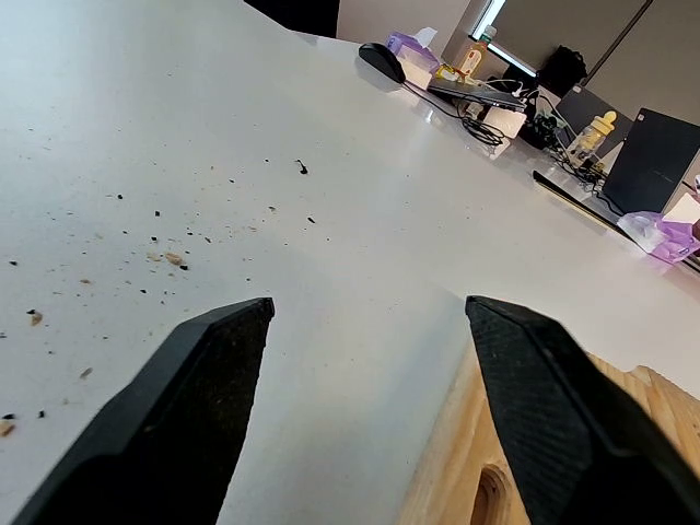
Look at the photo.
Judging by eye, pixel x=165, y=261 is 4.7 in from the camera.
Of the two, pixel x=377, y=410 and pixel x=378, y=220, the farther is pixel x=378, y=220.
The Euclidean distance from pixel x=428, y=445 to pixel x=279, y=209 measures 5.0 in.
Seen from the camera, pixel x=384, y=167 lies at a depth of 11.1 in.
The picture puts pixel x=279, y=209 at a depth of 6.7 in.
